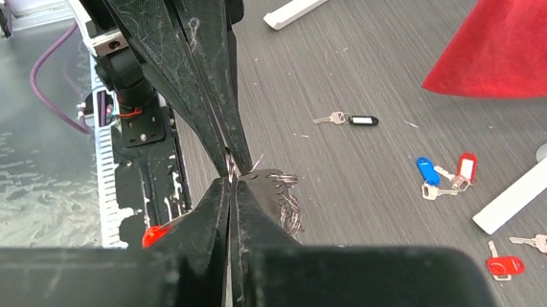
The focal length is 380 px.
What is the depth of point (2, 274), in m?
0.03
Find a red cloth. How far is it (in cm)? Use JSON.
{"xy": [494, 58], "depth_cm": 42.4}
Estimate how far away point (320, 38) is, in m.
0.71
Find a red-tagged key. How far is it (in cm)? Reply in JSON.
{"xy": [467, 165], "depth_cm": 55.6}
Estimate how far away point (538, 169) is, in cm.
53.1
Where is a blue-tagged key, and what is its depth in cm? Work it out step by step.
Position in the image: (426, 168)
Edge pixels: (421, 157), (435, 185)
Span in pixels = √((435 − 421)² + (185 − 157)²) = 31 px
Physical span ≈ 4.7 cm
Depth = focal length × physical span ÷ span in pixels = 380 × 4.7 ÷ 31 = 57.6 cm
